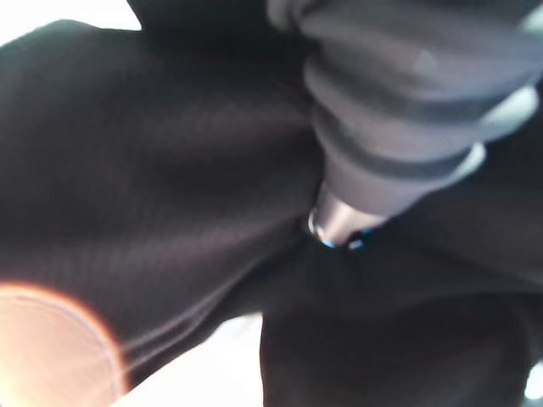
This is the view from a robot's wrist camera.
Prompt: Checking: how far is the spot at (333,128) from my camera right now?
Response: 65 millimetres.

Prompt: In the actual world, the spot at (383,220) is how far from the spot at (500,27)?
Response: ~60 millimetres

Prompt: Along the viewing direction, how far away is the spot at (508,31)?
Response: Close to 71 millimetres.

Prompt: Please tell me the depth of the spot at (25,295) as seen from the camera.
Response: Maybe 107 millimetres.

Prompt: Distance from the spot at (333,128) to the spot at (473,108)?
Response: That's roughly 66 millimetres.

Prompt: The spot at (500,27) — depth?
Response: It's about 71 millimetres away.

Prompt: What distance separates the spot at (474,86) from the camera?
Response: Close to 87 millimetres.

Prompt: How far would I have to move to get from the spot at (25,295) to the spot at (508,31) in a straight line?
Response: Around 190 millimetres, point to point.

